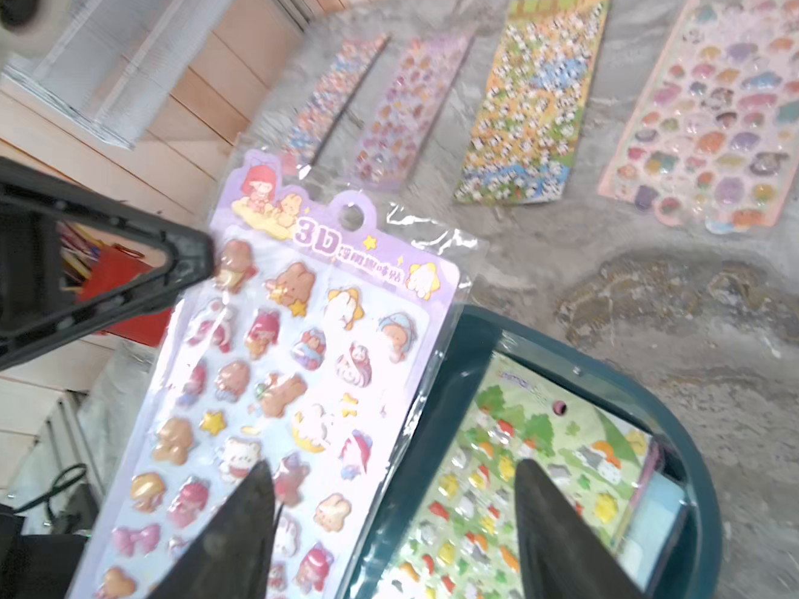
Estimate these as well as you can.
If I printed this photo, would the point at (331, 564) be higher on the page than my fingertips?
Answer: No.
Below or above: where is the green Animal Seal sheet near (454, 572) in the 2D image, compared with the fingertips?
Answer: Below.
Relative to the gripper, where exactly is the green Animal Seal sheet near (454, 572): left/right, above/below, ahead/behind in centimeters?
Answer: Right by 3.1 centimetres, down by 16.1 centimetres, forward by 6.6 centimetres.
